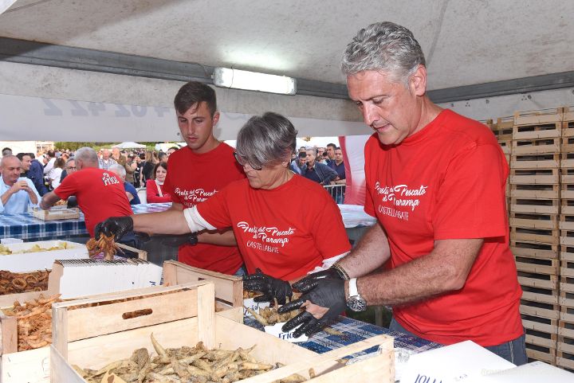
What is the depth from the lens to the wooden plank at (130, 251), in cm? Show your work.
Edge pixels: (116, 245), (147, 255)
Actual size across the line of sight ≈ 19.4 cm
Size in the image = √((147 − 116)² + (255 − 245)²) = 33 px
Focal length ≈ 510 px
Depth = focal length × actual size ÷ size in the image = 510 × 19.4 ÷ 33 = 299.8 cm
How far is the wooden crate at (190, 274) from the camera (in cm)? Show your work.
Edge pixels: (163, 269), (244, 295)
Actual size across the line of sight ≈ 39.2 cm
Size in the image = √((244 − 163)² + (295 − 269)²) = 85 px
Depth = focal length × actual size ÷ size in the image = 510 × 39.2 ÷ 85 = 235.2 cm
